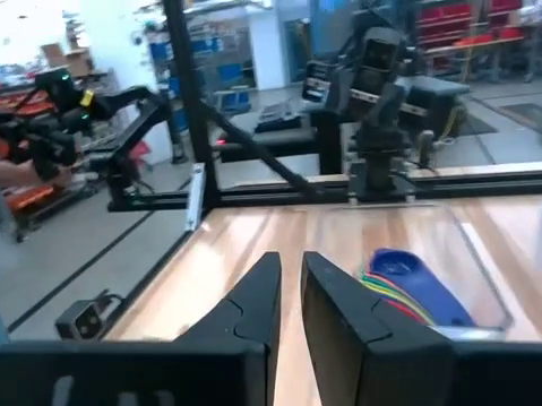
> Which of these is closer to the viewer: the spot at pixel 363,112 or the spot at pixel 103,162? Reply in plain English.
That's the spot at pixel 363,112.
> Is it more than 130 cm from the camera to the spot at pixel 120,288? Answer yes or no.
No
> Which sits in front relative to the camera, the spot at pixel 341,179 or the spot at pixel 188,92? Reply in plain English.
The spot at pixel 188,92 is closer.
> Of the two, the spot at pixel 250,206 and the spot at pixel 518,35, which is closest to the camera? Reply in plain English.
The spot at pixel 250,206 is the nearer one.
